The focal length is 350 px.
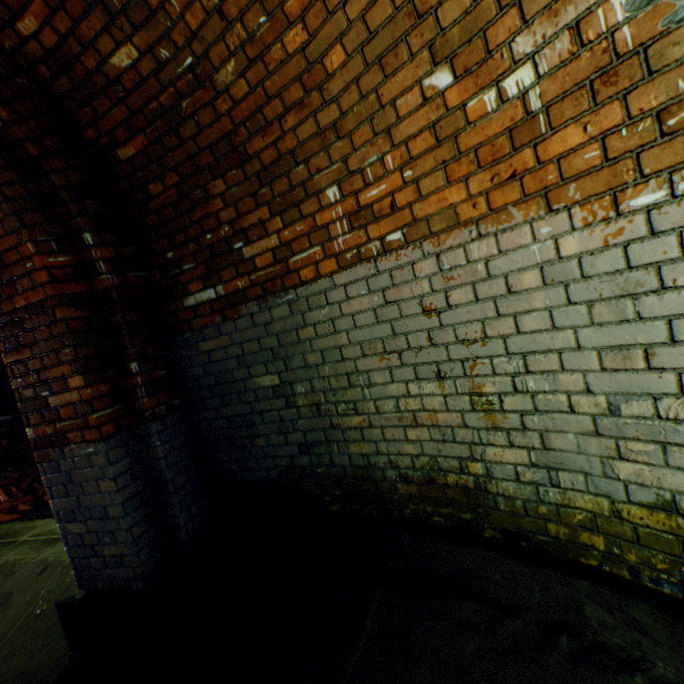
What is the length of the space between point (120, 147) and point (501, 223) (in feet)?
8.50

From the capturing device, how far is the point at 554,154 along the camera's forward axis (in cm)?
129

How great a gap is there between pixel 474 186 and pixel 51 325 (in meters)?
2.72

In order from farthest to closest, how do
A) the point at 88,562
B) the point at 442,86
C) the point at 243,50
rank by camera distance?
the point at 88,562 → the point at 243,50 → the point at 442,86

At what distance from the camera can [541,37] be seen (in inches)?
47.7

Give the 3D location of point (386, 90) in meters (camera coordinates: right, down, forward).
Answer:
(0.21, -1.19, 1.65)

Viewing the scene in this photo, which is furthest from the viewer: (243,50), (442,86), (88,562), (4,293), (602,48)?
(88,562)

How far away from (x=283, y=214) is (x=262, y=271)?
42cm

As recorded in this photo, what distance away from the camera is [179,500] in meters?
2.67

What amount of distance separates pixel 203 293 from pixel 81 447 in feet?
4.45

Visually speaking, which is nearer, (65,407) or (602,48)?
(602,48)

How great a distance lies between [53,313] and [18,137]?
1.09 m

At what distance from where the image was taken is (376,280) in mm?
2002

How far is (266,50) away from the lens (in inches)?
72.9

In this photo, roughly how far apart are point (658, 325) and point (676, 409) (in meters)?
0.30

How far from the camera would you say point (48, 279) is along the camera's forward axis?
225 cm

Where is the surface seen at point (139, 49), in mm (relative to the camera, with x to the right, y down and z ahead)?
(-1191, -1720, 2054)

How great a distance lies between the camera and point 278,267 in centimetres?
236

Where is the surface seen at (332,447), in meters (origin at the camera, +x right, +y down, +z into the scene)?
(-0.07, 0.75, 2.46)

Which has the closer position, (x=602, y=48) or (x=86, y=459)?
(x=602, y=48)

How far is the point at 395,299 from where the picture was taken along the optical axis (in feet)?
6.45

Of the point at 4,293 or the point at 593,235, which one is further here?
the point at 4,293

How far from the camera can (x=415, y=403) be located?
2034 mm
